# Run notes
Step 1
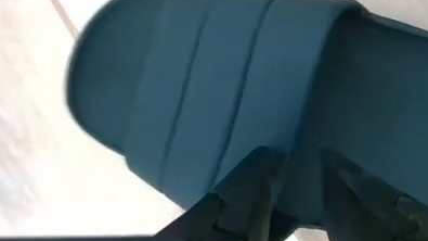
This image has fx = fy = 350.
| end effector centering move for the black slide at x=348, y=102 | Right by 26 millimetres and up by 6 millimetres. |
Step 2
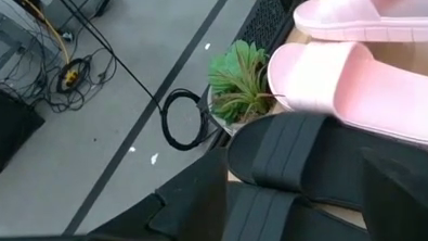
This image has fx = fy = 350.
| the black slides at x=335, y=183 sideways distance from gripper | Right by 63 millimetres. |
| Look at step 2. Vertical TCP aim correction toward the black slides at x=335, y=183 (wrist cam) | Down. |
